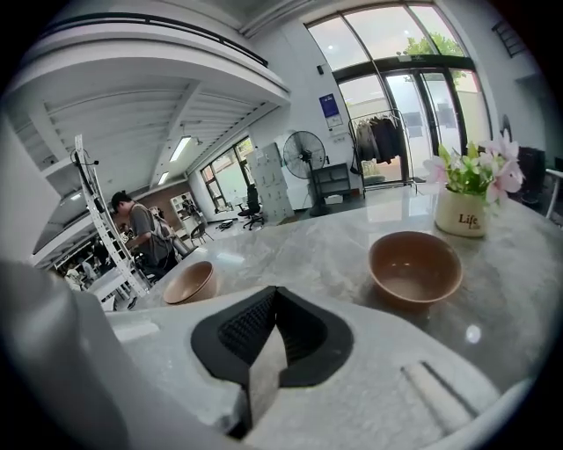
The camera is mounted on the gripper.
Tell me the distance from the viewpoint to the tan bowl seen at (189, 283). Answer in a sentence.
It's 0.26 metres away.
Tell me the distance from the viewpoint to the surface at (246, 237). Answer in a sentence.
It's 0.46 metres away.
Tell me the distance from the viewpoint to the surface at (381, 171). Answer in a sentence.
It's 2.43 metres away.
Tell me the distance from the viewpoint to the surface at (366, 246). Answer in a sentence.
It's 0.23 metres away.
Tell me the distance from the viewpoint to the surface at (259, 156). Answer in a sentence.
It's 2.94 metres away.
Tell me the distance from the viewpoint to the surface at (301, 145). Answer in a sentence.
It's 2.44 metres away.
